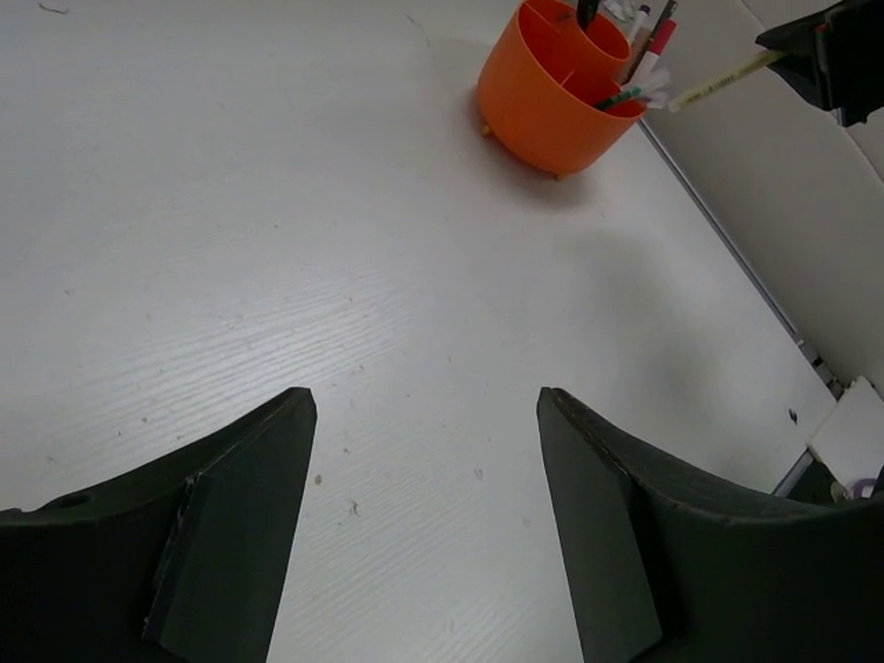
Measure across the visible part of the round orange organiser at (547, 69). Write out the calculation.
Real span ≈ 13.8 cm
Edges: (496, 46), (627, 128)
Span in pixels = √((627 - 496)² + (128 - 46)²) = 155 px
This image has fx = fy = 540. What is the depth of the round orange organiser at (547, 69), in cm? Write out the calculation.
Distance = focal length · real span / span in pixels = 540 · 13.8 / 155 = 48.1 cm
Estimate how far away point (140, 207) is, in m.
0.338
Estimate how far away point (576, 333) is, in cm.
46.5
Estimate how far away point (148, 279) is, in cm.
32.0
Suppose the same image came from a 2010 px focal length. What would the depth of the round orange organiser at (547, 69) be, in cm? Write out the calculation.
Distance = focal length · real span / span in pixels = 2010 · 13.8 / 155 = 179.0 cm
